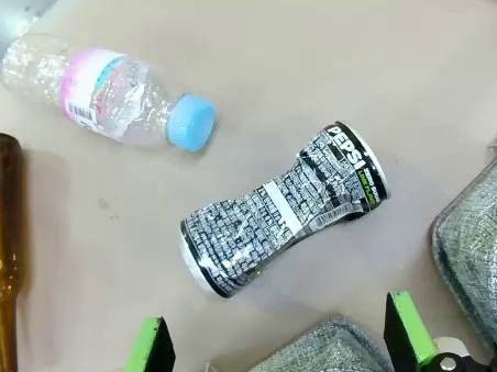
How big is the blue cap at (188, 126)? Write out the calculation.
Real size: about 3.1 cm
Endpoints: (179, 146), (202, 99)
Size in the image = sqrt((202 - 179)^2 + (146 - 99)^2) = 52 px
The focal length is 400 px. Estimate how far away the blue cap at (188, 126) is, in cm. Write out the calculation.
Distance = focal length * real size / size in the image = 400 * 3.1 / 52 = 23.8 cm
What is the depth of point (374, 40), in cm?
23.7
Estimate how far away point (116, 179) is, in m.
0.267
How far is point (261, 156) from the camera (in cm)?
24.7
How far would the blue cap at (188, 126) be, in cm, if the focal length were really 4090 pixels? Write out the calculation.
Distance = focal length * real size / size in the image = 4090 * 3.1 / 52 = 243.8 cm
